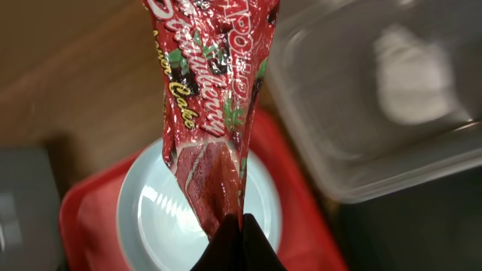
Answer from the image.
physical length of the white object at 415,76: 9.1 cm
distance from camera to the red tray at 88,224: 31.2 cm
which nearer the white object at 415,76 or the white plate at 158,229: The white object
